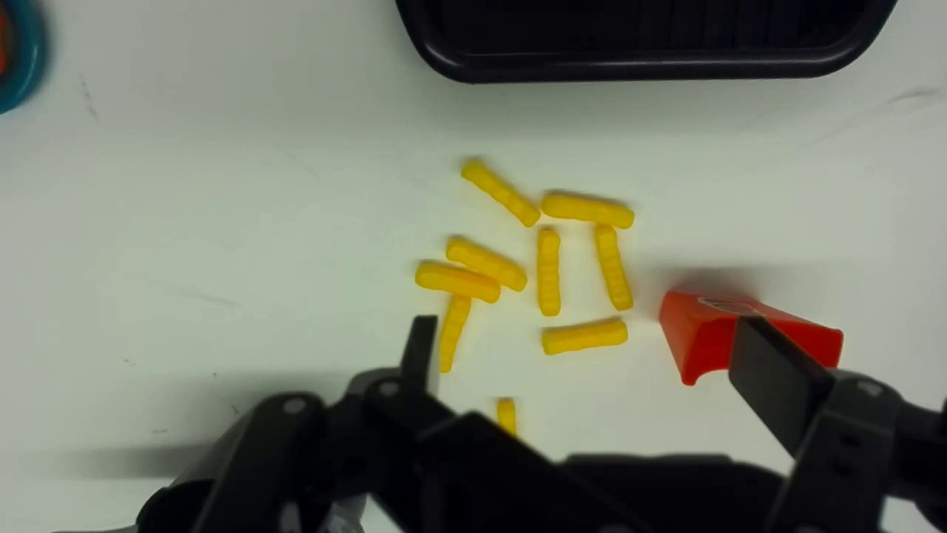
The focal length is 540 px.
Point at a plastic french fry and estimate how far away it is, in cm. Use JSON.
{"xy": [478, 175], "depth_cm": 31.5}
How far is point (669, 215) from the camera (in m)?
0.326
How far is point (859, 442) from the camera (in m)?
0.091
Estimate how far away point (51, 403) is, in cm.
38.1
